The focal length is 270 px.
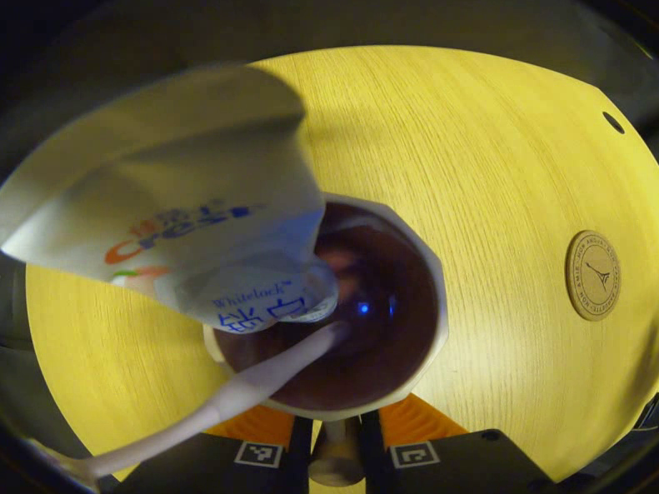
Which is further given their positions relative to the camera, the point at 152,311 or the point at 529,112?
the point at 529,112

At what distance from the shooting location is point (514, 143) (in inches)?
7.60

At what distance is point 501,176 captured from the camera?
185 mm

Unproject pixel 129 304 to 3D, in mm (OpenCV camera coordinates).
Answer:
(-167, 51, 171)

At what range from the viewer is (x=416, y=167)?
190 mm

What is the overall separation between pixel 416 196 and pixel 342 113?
107 millimetres

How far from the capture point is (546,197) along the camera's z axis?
17.8 cm

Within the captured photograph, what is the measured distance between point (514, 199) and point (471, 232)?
0.059 m

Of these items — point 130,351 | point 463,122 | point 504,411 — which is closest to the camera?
point 504,411

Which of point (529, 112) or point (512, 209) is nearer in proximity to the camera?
point (512, 209)

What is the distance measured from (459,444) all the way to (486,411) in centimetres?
13.3

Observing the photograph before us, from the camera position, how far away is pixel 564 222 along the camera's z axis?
171mm

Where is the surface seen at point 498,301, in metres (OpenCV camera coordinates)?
(0.121, 0.043, 0.160)

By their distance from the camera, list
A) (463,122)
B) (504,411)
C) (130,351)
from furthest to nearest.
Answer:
(463,122), (130,351), (504,411)

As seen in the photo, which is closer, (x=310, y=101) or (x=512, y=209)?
(x=512, y=209)

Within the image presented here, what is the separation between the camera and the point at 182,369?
0.510 ft

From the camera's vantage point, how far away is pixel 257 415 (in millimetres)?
84

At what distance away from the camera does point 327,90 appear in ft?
0.705

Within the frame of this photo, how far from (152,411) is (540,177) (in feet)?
1.374

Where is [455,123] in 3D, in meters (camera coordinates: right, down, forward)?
(0.113, -0.129, 0.200)

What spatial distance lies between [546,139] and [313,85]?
255mm

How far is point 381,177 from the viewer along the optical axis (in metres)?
0.189

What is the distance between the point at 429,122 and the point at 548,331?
0.225m
